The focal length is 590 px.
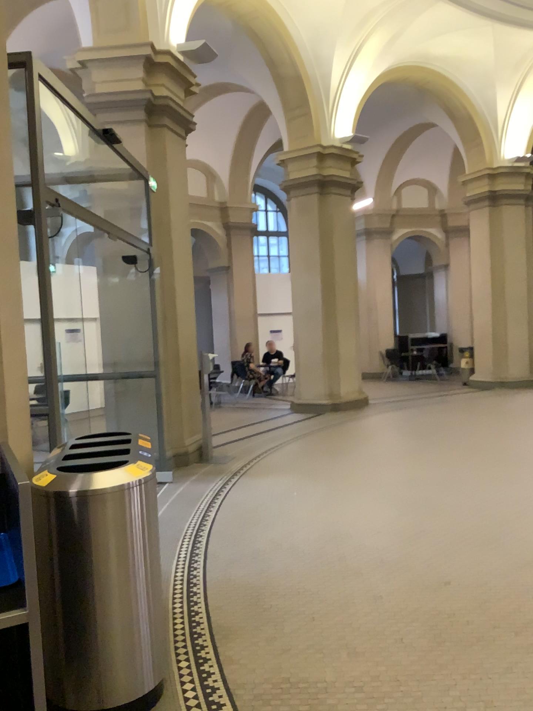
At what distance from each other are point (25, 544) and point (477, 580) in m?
2.78

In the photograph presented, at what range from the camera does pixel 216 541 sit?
171 inches

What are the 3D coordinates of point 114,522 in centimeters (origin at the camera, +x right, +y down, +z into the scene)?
(-61, 67, 237)

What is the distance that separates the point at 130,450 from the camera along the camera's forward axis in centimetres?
311

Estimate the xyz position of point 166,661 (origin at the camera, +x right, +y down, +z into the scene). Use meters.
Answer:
(-0.43, 1.31, 2.54)

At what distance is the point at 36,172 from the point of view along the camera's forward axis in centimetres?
306

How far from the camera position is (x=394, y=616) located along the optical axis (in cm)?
313

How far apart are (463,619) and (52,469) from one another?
2.19 m

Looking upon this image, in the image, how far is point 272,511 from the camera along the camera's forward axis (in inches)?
195

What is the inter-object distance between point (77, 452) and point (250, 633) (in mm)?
1264

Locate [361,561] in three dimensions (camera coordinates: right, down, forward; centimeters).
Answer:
(61, 135, 388)

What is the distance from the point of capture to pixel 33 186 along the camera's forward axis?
306 cm

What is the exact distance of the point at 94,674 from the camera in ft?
7.65

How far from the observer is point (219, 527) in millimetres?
4629

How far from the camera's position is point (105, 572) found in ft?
7.68

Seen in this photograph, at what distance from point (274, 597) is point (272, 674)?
0.75 meters
